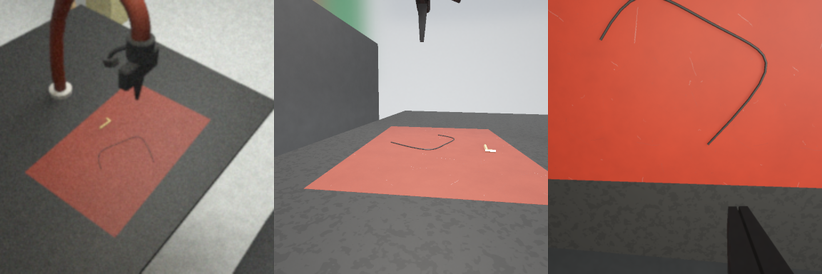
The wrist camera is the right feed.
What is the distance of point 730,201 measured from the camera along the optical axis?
0.413 meters

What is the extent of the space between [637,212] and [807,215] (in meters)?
0.242

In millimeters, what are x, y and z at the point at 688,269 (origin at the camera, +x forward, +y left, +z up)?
(708, -9, -317)

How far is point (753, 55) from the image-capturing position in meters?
0.340

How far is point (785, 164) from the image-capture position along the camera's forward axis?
0.390 meters

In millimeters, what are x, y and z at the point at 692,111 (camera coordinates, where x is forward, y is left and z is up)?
(366, -10, 32)

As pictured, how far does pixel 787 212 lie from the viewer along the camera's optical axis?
418 millimetres

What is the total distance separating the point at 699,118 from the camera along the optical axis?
36.9 centimetres

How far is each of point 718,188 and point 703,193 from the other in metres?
0.023

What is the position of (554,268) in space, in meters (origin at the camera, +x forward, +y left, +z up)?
(0.673, 0.298, -0.301)

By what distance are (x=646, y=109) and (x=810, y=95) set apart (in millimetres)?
201

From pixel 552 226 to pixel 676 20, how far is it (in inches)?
13.32

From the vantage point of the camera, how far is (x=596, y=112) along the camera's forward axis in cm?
36.9

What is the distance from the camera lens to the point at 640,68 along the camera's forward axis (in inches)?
13.70

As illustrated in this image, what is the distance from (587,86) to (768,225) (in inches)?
12.30

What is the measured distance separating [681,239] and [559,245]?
0.186 m

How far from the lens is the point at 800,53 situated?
0.338 meters

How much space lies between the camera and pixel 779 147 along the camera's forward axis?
38.2cm
